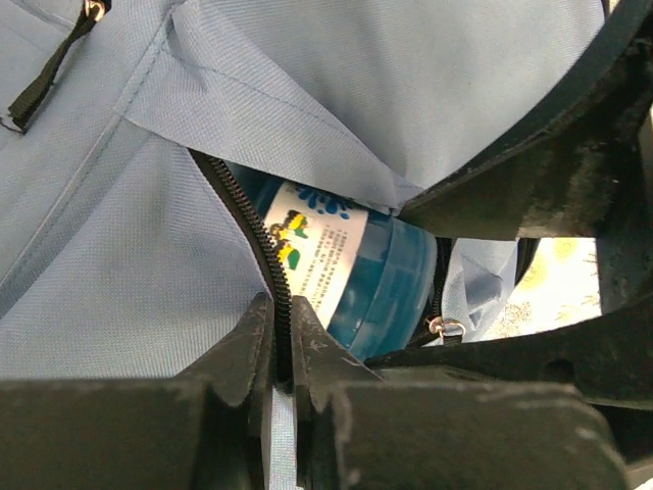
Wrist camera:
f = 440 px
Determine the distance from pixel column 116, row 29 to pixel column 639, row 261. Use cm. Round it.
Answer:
18 centimeters
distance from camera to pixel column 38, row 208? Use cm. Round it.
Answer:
14 centimeters
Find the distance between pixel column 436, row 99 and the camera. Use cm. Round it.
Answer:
23 centimeters
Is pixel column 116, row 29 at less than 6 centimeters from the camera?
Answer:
Nope
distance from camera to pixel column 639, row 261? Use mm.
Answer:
133 millimeters
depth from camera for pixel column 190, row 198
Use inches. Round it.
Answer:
5 inches
